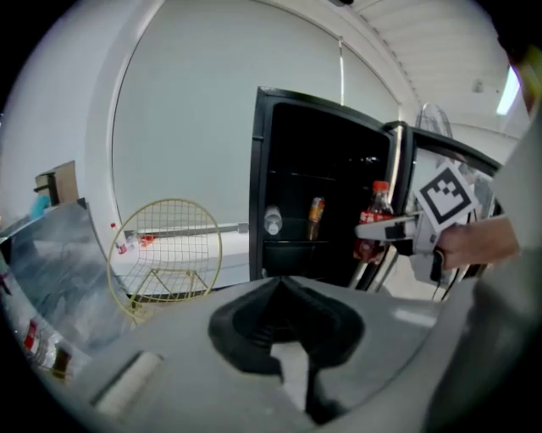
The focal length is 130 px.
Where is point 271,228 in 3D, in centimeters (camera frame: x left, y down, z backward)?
(0.9, 4.8, -40.9)

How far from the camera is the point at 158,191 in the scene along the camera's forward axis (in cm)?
65.6

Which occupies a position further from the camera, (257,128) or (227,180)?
(227,180)

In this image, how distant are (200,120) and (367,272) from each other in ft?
3.651

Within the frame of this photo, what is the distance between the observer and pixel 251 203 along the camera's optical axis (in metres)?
0.273

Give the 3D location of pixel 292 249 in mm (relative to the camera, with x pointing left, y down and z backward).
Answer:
(-95, 183, -644)

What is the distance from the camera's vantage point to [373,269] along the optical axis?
0.310m

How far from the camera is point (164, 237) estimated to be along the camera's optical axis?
77.5 centimetres

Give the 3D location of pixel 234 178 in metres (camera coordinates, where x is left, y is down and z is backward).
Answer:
(0.273, -0.239, -0.827)

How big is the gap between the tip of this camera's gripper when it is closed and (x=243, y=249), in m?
0.732

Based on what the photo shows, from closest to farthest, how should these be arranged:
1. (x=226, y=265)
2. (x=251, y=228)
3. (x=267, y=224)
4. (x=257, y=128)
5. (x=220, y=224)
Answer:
(x=257, y=128)
(x=251, y=228)
(x=267, y=224)
(x=226, y=265)
(x=220, y=224)

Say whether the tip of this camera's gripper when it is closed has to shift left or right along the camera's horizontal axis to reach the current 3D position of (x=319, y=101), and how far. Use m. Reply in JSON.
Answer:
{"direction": "right", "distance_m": 0.092}

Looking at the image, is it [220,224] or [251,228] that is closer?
[251,228]

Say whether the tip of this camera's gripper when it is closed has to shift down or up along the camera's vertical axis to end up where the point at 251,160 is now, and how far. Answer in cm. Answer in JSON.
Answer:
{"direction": "up", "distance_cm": 16.2}

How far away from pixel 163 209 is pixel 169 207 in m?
0.053

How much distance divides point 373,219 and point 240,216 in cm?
85.5

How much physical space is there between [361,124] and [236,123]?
749mm

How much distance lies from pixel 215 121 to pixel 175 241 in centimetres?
85.8

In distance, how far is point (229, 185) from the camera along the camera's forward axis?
32.67 inches

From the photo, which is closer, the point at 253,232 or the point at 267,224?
the point at 253,232

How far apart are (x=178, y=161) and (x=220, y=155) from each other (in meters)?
0.275

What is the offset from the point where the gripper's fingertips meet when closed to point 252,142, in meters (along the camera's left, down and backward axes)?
(0.051, -0.197, -0.123)

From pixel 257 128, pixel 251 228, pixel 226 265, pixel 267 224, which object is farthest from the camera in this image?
pixel 226 265

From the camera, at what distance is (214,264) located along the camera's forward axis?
2.308 feet

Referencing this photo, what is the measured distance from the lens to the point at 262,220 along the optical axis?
28.9cm

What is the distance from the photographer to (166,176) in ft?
2.131

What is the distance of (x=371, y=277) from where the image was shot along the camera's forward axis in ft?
1.055
